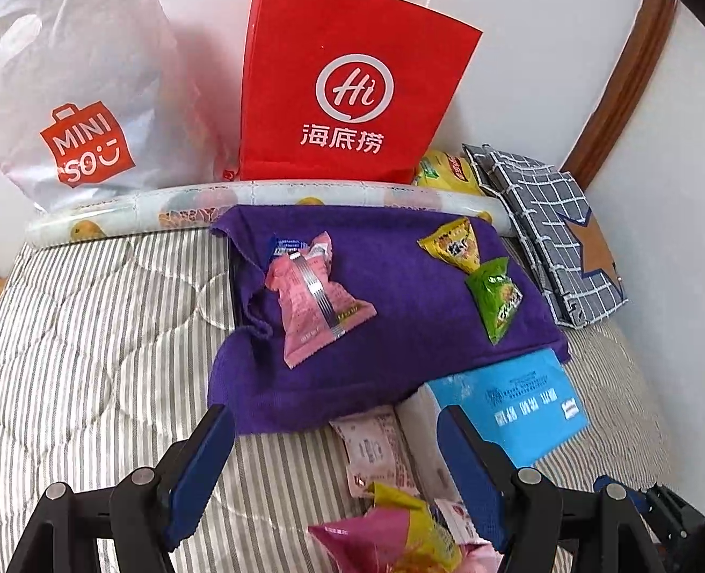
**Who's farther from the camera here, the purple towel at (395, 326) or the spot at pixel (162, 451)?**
The purple towel at (395, 326)

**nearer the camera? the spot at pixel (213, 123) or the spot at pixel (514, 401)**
The spot at pixel (514, 401)

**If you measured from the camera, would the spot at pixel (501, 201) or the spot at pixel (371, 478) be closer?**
The spot at pixel (371, 478)

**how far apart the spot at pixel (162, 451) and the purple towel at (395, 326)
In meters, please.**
Approx. 0.224 metres

